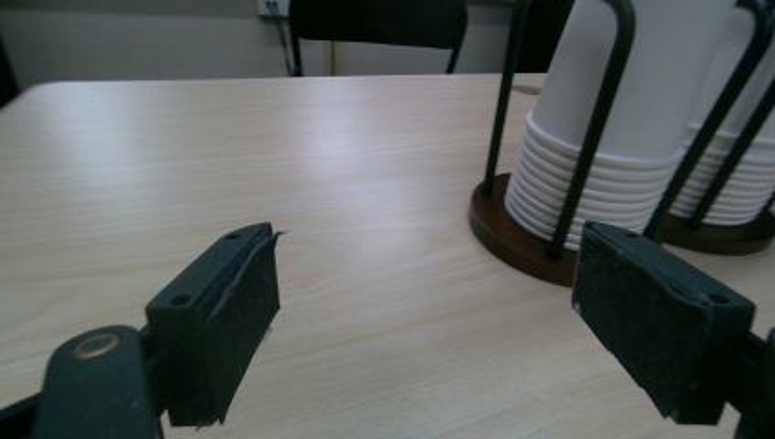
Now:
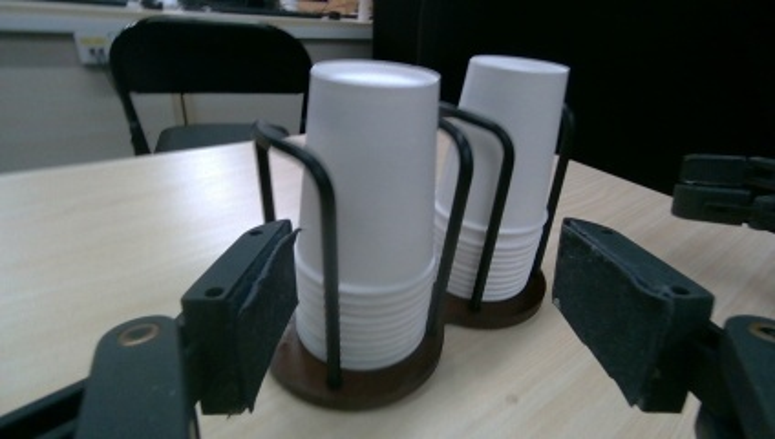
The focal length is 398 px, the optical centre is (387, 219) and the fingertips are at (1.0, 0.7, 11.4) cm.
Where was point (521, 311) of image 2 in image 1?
[748, 241]
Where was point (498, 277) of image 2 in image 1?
[731, 196]
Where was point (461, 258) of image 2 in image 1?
[695, 170]
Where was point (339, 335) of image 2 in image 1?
[575, 209]
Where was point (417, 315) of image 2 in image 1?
[647, 207]
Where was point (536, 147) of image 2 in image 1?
out of view
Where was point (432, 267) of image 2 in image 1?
[680, 156]
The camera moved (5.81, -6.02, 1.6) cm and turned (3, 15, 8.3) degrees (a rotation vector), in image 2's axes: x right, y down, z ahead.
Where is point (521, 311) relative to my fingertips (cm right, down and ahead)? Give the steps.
Match in image 1: (748, 241)
Lens distortion: small
With the camera's turn undone = (748, 241) rotated by (-3, -15, -8.3) degrees = (593, 220)
Shift in y = 220 - 311 = -91 px
Pixels from centre = 220 - 219 = 1 px
Depth = (focal length * move down - pixels from centre * move ahead) / shift = (398 * (-6.02) - 1 * 1.6) / (-91) = (-2395.96 - 1.6) / (-91) = -2397.56 / (-91) = 26.3 cm
Right of the camera = (x - centre x) * depth / focal length = (521 - 387) * 26.3 / 398 = 8.9 cm
Down from the camera = (y - centre y) * depth / focal length = (311 - 219) * 26.3 / 398 = 6.1 cm
Offset = (right, down, depth) - fingertips = (8.9, 6.1, 26.3) - (1.0, 0.7, 11.4) = (7.9, 5.4, 14.9) cm
Between the fingers? no
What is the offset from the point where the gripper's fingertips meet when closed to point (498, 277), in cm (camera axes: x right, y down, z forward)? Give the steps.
Match in image 1: (731, 196)
Lens distortion: small
With the camera's turn undone = (731, 196) rotated by (-3, -15, -8.3) degrees = (575, 184)
Shift in y = 184 - 277 = -93 px
Pixels from centre = 184 - 219 = -35 px
Depth = (focal length * move down - pixels from centre * move ahead) / shift = (398 * (-6.02) - (-35) * 1.6) / (-93) = (-2395.96 - (-56)) / (-93) = -2339.96 / (-93) = 25.2 cm
Right of the camera = (x - centre x) * depth / focal length = (498 - 387) * 25.2 / 398 = 7.0 cm
Down from the camera = (y - centre y) * depth / focal length = (277 - 219) * 25.2 / 398 = 3.7 cm
Offset = (right, down, depth) - fingertips = (7.0, 3.7, 25.2) - (1.0, 0.7, 11.4) = (6.0, 3.0, 13.8) cm
Between the fingers? no
